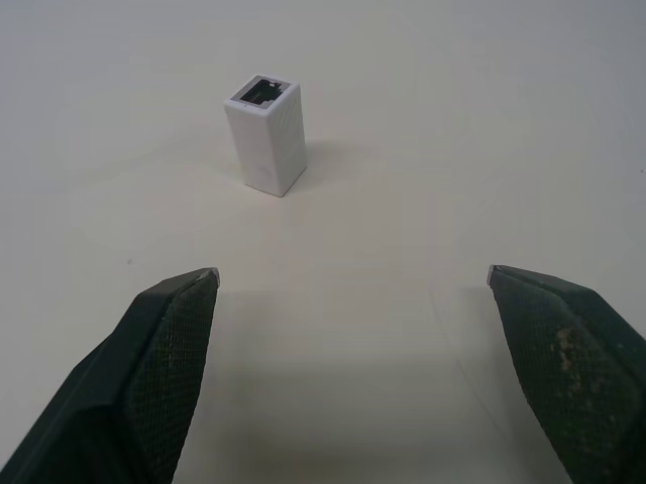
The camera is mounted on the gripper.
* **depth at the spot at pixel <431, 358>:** 10.2 centimetres
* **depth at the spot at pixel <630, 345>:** 6.1 centimetres
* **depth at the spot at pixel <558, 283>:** 7.7 centimetres
